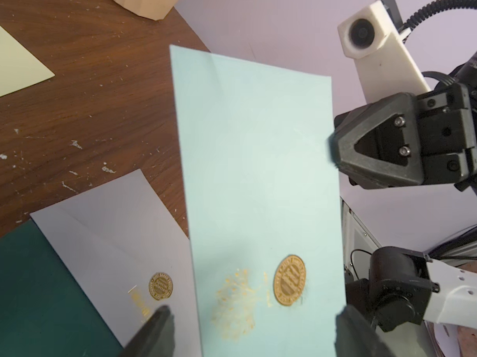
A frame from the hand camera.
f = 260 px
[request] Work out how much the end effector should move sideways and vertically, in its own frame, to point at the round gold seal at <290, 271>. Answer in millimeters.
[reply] right 21 / down 30
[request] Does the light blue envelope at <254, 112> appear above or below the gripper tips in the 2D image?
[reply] above
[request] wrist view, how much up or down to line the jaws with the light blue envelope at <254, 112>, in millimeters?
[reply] up 49
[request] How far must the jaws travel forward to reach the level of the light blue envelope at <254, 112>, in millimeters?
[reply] 67
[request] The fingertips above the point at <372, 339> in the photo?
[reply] yes
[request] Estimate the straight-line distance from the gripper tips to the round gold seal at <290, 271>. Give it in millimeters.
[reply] 58
